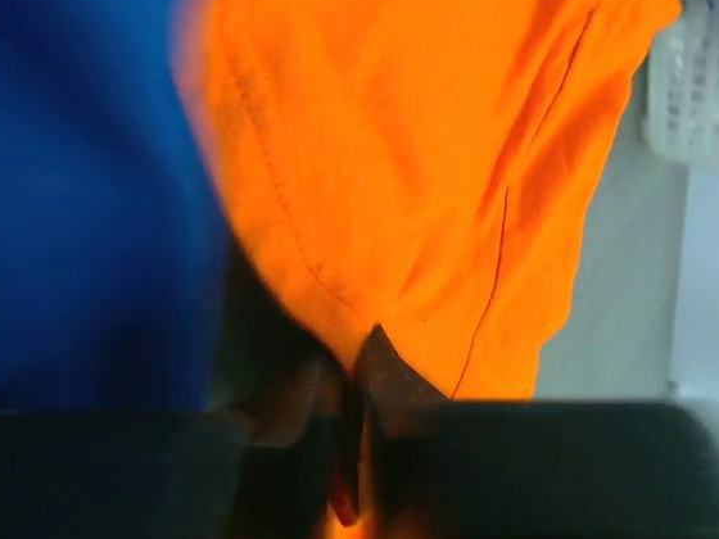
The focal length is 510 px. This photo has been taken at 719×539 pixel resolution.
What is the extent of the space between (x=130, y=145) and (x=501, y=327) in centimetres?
16.7

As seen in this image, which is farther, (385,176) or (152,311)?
(385,176)

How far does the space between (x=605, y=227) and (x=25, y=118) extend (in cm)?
33.3

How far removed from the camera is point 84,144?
8.4cm

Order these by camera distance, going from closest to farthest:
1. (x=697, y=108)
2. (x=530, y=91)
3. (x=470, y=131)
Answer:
(x=470, y=131) → (x=530, y=91) → (x=697, y=108)

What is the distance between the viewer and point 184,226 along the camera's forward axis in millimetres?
99

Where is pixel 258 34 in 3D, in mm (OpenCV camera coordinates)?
(-21, -49, 103)

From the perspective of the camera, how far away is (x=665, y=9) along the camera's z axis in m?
0.247

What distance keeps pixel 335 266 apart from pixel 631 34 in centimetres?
19.8

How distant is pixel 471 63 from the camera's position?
0.542 ft

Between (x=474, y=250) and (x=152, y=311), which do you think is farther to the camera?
(x=474, y=250)

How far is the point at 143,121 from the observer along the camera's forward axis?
0.088 metres

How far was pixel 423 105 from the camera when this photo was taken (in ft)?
0.484

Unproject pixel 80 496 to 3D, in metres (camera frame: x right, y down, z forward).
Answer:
(-0.018, 0.015, 0.033)

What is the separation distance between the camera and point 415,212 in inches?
5.86

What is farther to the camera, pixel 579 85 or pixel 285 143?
pixel 579 85

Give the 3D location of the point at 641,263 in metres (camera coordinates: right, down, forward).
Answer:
(0.237, -0.005, 0.421)

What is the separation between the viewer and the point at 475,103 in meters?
0.171

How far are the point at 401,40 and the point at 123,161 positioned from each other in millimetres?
84

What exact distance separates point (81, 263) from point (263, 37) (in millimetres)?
58

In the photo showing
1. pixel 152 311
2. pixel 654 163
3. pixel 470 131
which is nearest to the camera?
pixel 152 311

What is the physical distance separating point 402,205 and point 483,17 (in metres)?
0.074

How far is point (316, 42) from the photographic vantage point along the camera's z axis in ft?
0.371
